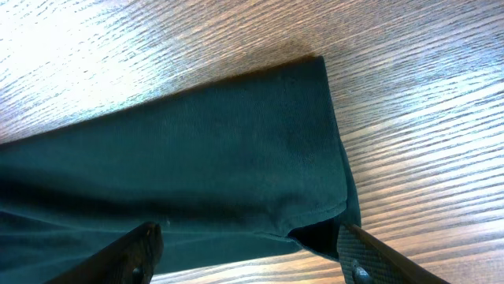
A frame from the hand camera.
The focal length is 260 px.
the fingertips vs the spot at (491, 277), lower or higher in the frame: Higher.
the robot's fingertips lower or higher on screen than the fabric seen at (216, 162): Lower.
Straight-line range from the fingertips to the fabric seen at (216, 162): 8.3 cm.
